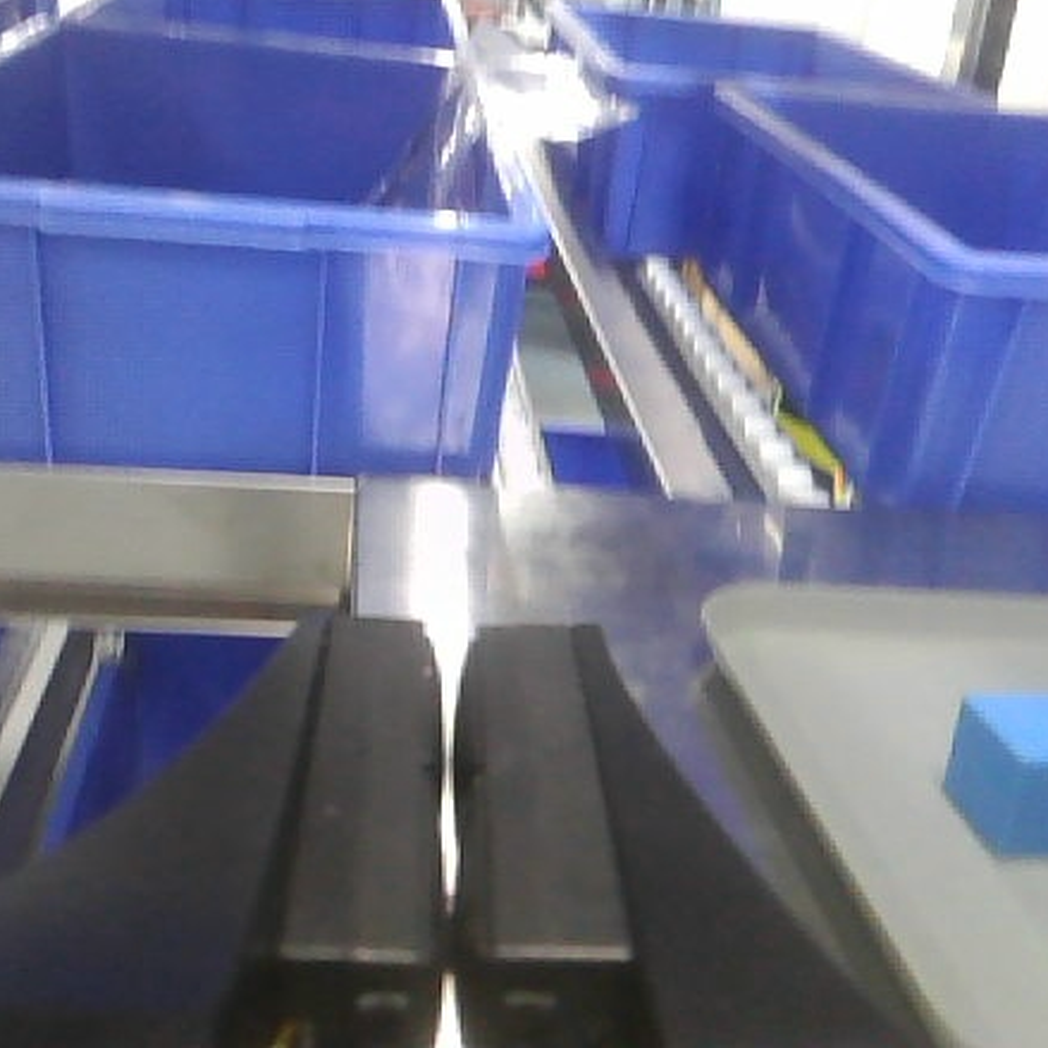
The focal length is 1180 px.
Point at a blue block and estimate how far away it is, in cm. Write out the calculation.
Pixel: (1039, 774)
Edges: (1038, 693), (1038, 855)
Apparent size = 855 − 693 = 162 px
Real size ≈ 4.7 cm
Depth = focal length × real size ÷ apparent size = 1180 × 4.7 ÷ 162 = 34.2 cm
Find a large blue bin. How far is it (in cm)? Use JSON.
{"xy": [643, 182], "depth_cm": 103.1}
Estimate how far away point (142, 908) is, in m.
0.07
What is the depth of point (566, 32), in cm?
121.8
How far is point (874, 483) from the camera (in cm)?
66.1
